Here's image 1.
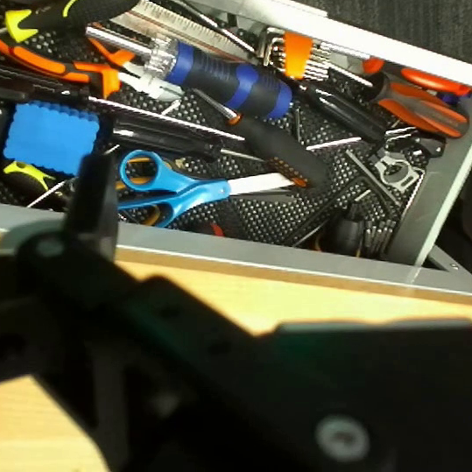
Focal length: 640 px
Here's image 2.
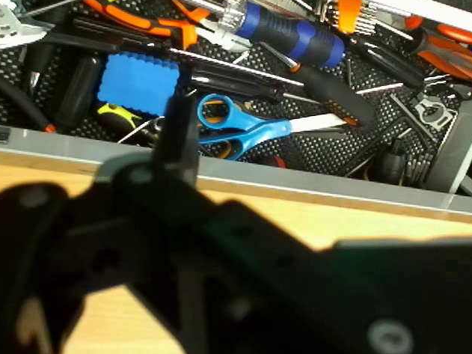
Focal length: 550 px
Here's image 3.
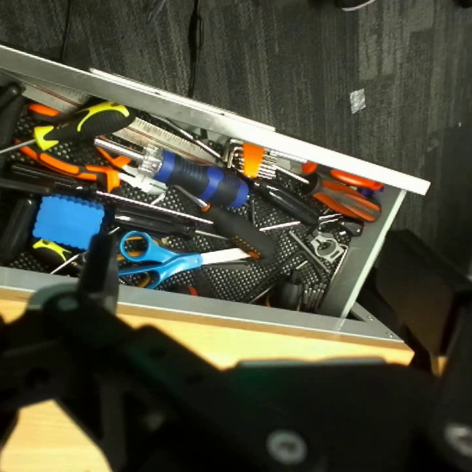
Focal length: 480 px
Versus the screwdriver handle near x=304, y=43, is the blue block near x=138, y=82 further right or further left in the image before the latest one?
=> Left.
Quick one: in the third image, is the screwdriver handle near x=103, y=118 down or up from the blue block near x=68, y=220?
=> Up.
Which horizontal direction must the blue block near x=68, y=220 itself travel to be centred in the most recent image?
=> Right.
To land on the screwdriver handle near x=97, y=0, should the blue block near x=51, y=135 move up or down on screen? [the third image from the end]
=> Up.
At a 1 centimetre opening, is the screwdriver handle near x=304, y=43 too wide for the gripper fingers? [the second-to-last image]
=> Yes.
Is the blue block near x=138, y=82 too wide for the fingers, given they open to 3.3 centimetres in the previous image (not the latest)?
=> Yes.
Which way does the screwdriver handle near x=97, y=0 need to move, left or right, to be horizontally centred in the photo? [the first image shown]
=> Right.
